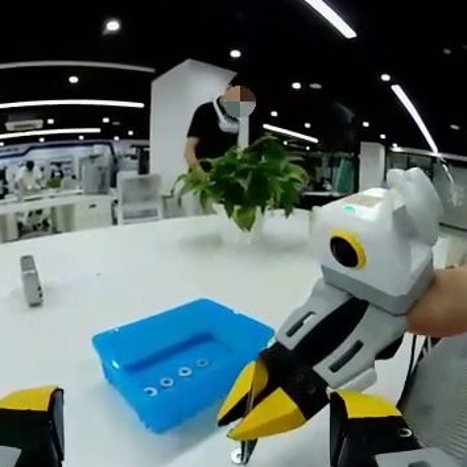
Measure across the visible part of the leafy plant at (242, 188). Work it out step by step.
Actual size ≈ 32.6 cm
Endpoints: (200, 205), (300, 166)
Size in the image = √((300 − 200)² + (205 − 166)²) = 107 px
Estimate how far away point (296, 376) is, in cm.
15.2
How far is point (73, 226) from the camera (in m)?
2.620
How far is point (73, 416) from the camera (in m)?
0.222
